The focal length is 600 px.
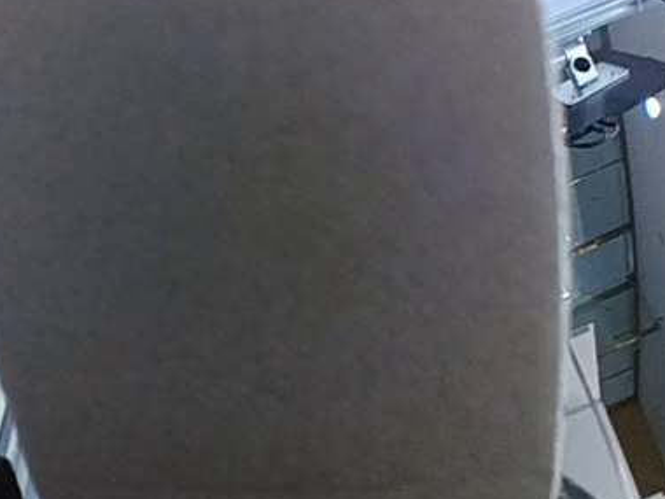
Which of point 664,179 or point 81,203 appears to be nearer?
point 81,203

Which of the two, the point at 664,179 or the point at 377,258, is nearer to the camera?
the point at 377,258

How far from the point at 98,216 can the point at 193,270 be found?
0.41 inches

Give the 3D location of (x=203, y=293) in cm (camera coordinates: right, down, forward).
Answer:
(-1.2, 0.4, 5.4)

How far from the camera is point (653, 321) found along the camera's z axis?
4458 mm

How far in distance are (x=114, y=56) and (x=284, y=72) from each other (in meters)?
0.015

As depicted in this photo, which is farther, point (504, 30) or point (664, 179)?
point (664, 179)

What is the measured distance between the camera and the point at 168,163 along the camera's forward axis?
0.051m

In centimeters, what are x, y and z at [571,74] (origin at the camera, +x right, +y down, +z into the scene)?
(37.3, -25.9, 84.3)

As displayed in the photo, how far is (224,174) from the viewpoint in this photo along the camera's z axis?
51mm

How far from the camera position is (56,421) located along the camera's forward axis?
5.9cm

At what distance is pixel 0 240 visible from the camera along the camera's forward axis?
53 millimetres

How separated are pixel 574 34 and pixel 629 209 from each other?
423.2 cm

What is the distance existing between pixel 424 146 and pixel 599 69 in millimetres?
926

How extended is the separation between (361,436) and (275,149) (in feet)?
0.097

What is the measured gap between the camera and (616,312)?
475.6cm

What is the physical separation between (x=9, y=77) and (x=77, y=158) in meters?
0.011

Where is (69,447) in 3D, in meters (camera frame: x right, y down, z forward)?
(-0.029, 0.023, 0.060)

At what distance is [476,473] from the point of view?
0.196 feet

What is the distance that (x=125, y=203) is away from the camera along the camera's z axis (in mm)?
52

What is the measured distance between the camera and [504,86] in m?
0.049
